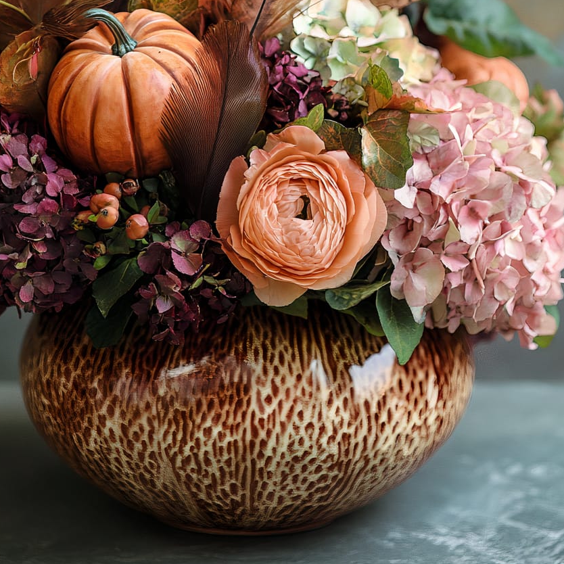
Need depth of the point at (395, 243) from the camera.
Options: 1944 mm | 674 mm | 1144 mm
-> 674 mm
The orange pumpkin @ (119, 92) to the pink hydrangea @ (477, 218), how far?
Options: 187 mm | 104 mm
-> 187 mm
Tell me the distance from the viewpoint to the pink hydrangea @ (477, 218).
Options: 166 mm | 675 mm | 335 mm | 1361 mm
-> 675 mm
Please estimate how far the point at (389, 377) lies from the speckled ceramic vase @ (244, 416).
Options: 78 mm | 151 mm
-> 78 mm
